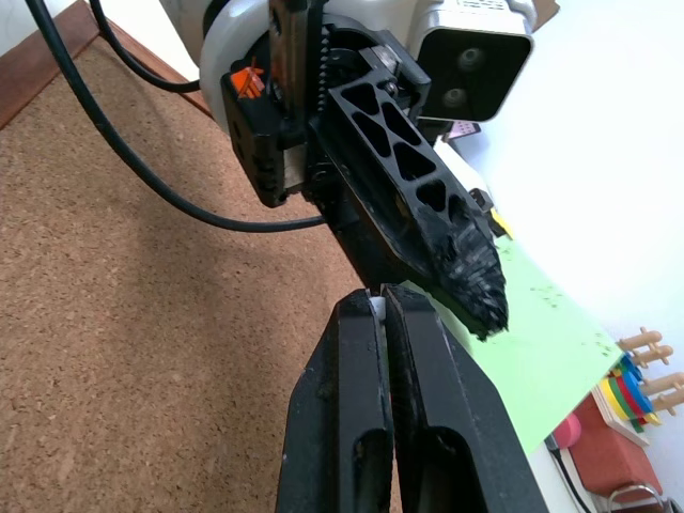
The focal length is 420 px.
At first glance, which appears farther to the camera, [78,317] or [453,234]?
[78,317]

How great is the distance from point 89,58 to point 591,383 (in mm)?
262

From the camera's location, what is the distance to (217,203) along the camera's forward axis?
0.761ft

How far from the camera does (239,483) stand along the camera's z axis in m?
0.159

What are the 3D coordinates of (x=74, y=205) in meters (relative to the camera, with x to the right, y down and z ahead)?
(-0.104, -0.021, 0.165)

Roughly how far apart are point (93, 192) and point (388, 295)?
14.5 centimetres

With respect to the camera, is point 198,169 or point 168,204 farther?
point 198,169

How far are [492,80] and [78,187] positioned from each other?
0.164 meters

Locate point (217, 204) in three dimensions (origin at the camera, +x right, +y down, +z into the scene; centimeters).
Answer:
(-6.5, -2.9, 23.2)

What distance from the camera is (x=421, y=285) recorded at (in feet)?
0.305

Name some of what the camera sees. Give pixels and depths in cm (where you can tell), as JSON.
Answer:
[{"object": "green note", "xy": [545, 363]}, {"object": "cork board", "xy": [138, 352], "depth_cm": 15.5}]

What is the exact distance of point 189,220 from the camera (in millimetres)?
210

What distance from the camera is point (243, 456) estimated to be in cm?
16.5

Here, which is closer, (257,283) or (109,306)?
(109,306)

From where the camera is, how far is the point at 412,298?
0.085 meters

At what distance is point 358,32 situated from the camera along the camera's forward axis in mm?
115

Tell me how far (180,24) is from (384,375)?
0.495 feet

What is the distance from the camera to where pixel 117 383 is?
0.470ft
